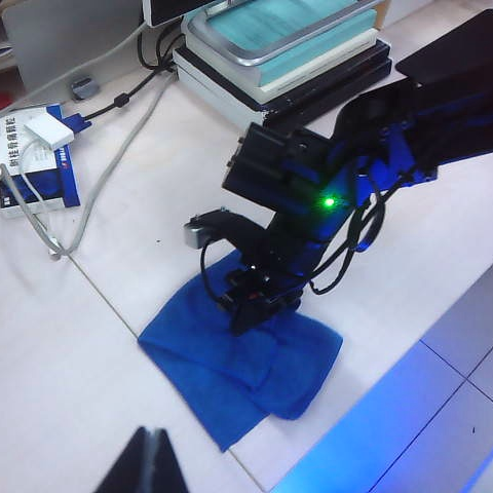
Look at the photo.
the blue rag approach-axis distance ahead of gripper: 11.7 inches.
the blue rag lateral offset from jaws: Right by 1.8 inches.
